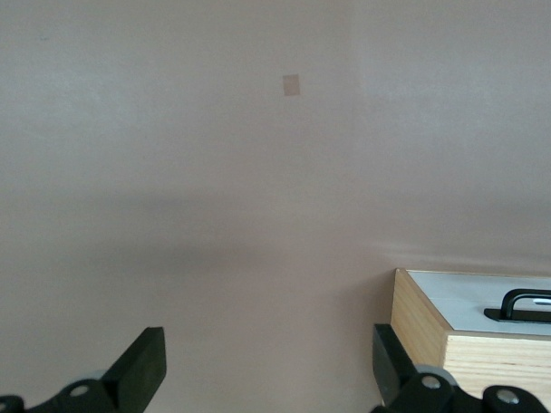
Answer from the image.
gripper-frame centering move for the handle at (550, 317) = right: 31.0 centimetres / down: 9.6 centimetres
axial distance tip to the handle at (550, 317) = 23.4 centimetres
